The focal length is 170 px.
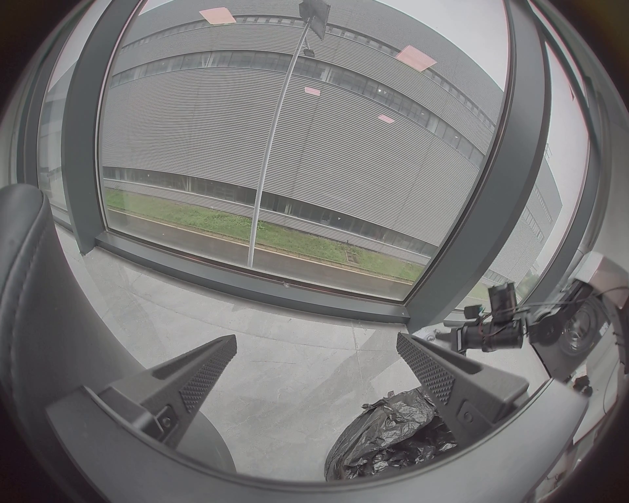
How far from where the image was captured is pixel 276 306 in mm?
535

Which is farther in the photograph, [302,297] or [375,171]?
[302,297]

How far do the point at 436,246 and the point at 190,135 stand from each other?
0.880 m

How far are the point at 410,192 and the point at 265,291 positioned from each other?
0.540 meters

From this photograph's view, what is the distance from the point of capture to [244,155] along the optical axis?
0.402 meters

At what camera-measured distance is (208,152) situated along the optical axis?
1.265 feet

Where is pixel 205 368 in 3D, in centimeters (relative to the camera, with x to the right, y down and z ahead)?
(-5.0, 5.3, 6.0)

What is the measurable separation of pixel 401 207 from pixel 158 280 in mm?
820

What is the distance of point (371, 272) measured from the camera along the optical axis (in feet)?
1.976

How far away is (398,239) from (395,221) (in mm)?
70

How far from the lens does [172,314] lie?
0.380 m

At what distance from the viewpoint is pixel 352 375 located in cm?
41.3

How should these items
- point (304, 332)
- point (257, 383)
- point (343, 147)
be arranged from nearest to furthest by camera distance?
point (257, 383), point (343, 147), point (304, 332)

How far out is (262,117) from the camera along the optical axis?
354 millimetres

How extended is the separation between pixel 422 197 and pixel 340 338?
0.513 m

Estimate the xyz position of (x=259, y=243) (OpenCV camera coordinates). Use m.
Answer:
(-0.180, -0.031, 0.533)

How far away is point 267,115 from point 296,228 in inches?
12.74

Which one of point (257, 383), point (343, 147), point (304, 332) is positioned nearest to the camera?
point (257, 383)

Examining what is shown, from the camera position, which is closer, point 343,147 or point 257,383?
point 257,383

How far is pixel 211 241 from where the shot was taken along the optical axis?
1.705ft

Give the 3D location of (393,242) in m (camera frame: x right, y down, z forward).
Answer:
(0.263, -0.036, 0.546)

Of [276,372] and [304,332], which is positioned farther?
[304,332]

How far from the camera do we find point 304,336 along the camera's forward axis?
48.1 cm
